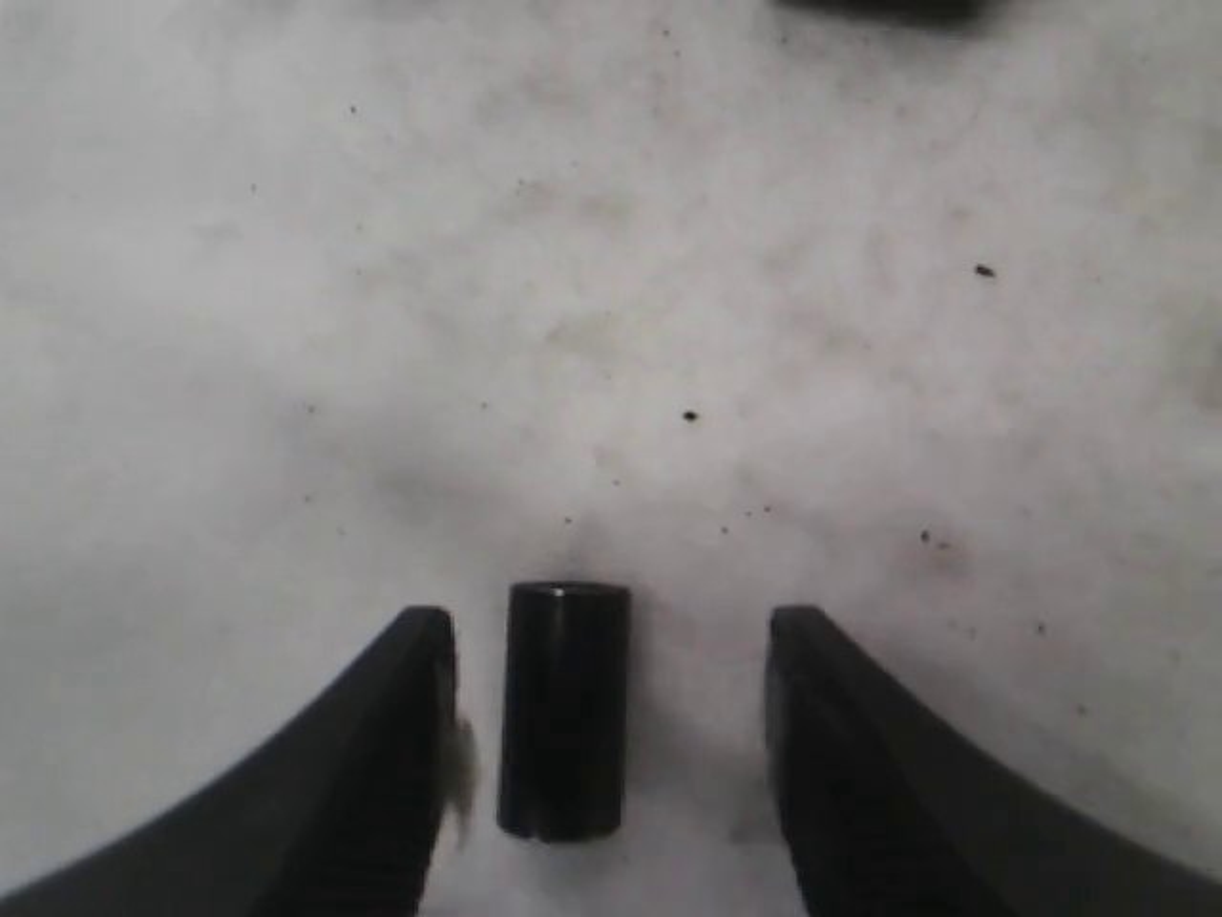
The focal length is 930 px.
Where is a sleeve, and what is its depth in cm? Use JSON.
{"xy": [568, 713], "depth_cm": 12.8}
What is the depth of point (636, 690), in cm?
14.2
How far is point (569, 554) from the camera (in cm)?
14.7
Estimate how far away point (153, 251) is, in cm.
16.8
